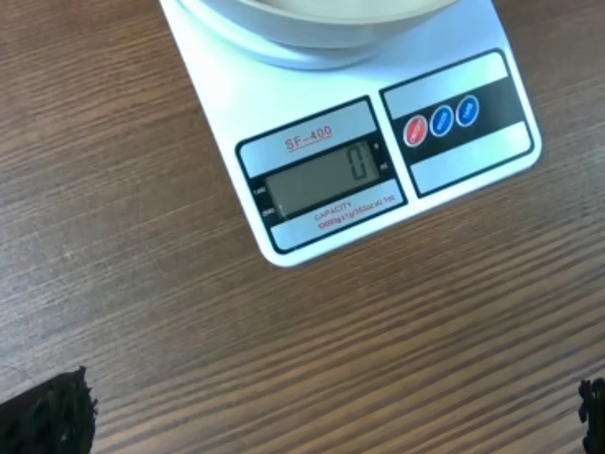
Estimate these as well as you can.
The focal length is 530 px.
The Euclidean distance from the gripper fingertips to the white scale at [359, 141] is 17.2 centimetres.
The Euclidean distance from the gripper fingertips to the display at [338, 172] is 16.5 centimetres.
